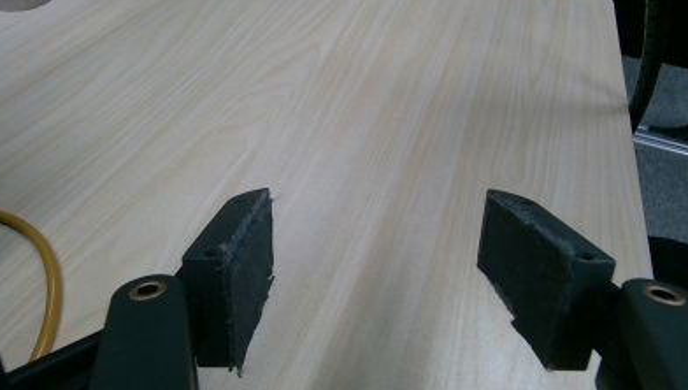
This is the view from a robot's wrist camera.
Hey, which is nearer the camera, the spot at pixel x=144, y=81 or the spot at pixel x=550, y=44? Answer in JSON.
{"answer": "spot at pixel x=144, y=81"}

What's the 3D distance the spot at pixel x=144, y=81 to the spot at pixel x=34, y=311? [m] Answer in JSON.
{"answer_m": 0.171}

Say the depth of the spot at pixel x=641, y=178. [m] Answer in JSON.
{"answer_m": 1.101}

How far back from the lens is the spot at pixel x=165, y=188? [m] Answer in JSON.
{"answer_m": 0.213}

